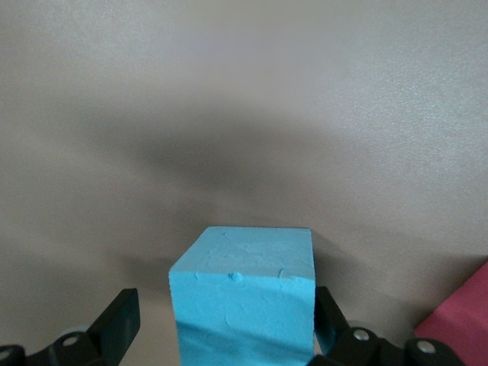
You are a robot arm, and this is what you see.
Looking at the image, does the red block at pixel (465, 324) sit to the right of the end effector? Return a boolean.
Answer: true
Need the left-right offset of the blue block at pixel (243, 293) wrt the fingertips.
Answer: 10 millimeters right
